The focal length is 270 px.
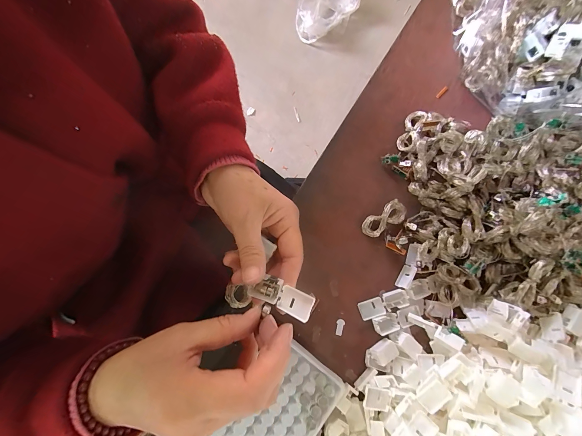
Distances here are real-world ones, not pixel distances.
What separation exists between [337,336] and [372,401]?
0.07 metres

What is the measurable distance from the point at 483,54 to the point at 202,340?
17.38 inches

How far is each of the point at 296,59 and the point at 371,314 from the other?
3.848 feet

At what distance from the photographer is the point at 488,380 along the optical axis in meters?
0.25

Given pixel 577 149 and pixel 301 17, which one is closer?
pixel 577 149

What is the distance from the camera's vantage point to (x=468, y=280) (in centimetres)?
31.0

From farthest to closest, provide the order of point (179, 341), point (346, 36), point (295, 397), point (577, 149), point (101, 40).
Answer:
point (346, 36) → point (577, 149) → point (295, 397) → point (101, 40) → point (179, 341)

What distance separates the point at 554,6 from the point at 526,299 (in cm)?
31.5

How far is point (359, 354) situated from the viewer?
0.30 m

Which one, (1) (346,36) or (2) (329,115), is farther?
(1) (346,36)

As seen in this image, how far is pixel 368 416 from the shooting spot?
263mm

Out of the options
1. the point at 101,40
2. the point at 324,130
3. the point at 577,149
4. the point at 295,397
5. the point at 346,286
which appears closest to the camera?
the point at 101,40

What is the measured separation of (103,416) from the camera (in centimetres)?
16.9

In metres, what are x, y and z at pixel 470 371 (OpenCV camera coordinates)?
(0.166, 0.142, 0.247)

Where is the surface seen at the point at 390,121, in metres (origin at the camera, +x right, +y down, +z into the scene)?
(0.131, -0.127, 0.351)

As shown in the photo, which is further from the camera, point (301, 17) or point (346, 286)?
point (301, 17)

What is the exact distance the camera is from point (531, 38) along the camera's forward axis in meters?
0.29

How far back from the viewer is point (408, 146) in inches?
13.19

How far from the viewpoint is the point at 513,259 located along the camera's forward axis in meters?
0.30

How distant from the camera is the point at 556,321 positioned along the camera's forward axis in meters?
0.28

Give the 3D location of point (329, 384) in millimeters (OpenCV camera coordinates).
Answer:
(40, 172, 275)

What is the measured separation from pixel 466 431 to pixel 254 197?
278 millimetres

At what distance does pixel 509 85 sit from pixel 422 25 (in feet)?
0.50
